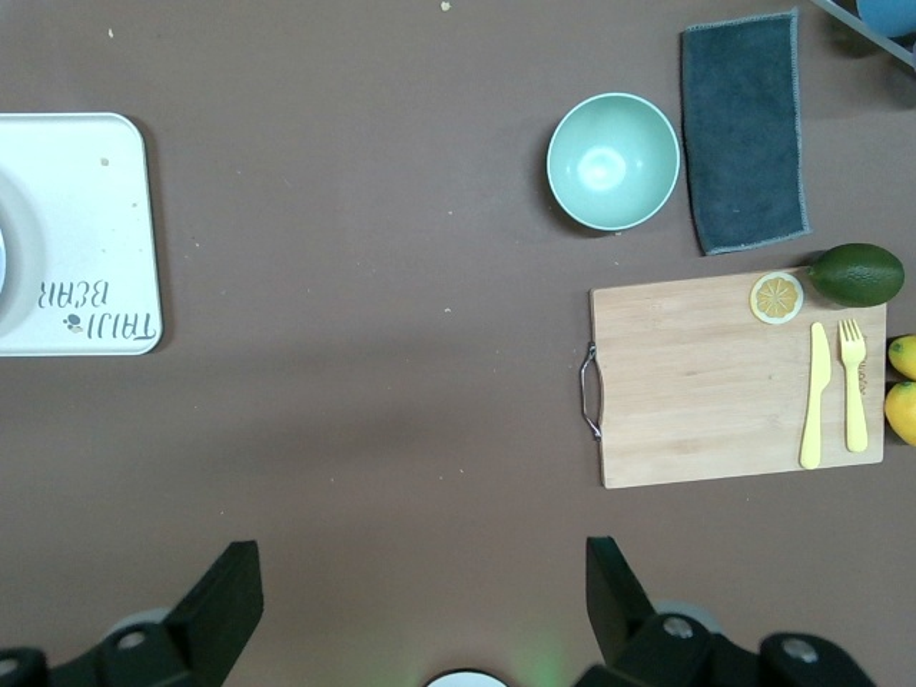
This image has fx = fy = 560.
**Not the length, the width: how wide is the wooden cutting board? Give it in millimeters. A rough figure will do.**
approximately 328 mm

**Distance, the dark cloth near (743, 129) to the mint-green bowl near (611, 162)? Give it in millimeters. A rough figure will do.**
approximately 148 mm

